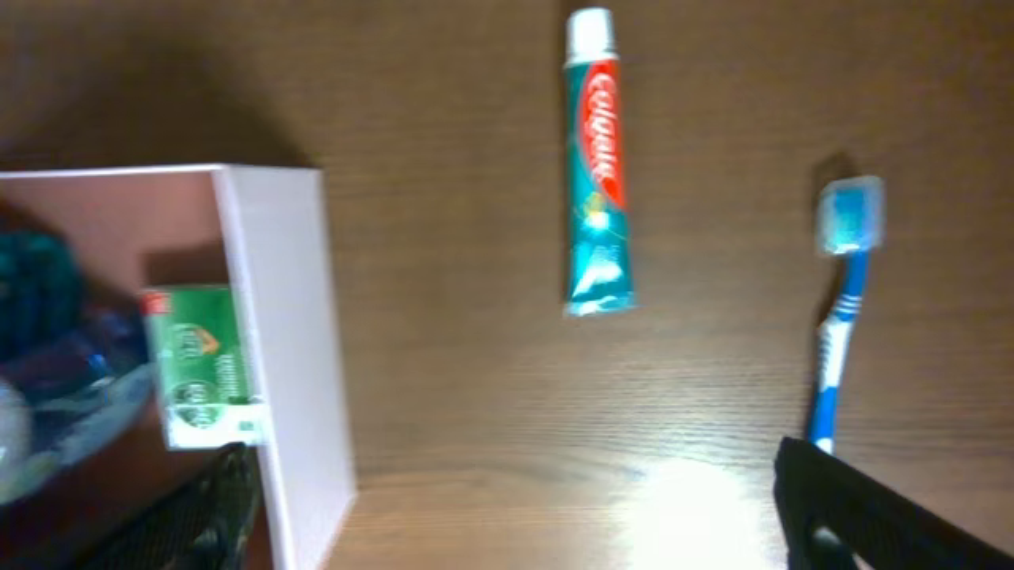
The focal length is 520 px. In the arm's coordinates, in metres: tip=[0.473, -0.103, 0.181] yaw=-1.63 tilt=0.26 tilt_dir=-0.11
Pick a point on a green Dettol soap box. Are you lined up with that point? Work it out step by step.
Green Dettol soap box: pixel (213, 409)
Going straight down, the gripper lands at: (500, 287)
Gap right in the image: about -0.149 m
Gap up in the image: about -0.059 m
Image right, in the arm's axes = (cos(yaw), sin(yaw)) = (cos(-1.63), sin(-1.63)) = (-0.059, -0.998)
Image up, in the arm's axes = (-sin(yaw), cos(yaw)) = (0.998, -0.059)
Move = gap right * image right + gap up * image up = -0.149 * (-0.059, -0.998) + (-0.059) * (0.998, -0.059) = (-0.050, 0.152) m
Goal = tip + move = (0.473, -0.103) + (-0.050, 0.152) = (0.423, 0.049) m
Length of the move = sqrt((-0.050)^2 + 0.152^2) = 0.160 m
Lined up (within 0.02 m)? 0.160 >= 0.02, so no
